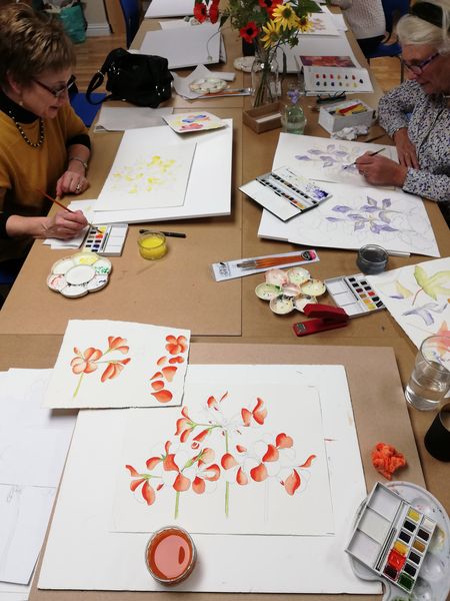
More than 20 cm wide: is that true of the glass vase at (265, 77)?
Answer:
No.
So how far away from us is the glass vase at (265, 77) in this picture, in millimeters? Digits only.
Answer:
2138
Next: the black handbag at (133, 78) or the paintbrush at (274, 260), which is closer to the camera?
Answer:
paintbrush
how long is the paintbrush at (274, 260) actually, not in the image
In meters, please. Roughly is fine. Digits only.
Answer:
0.20
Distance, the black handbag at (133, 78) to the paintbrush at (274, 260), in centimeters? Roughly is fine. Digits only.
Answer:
110
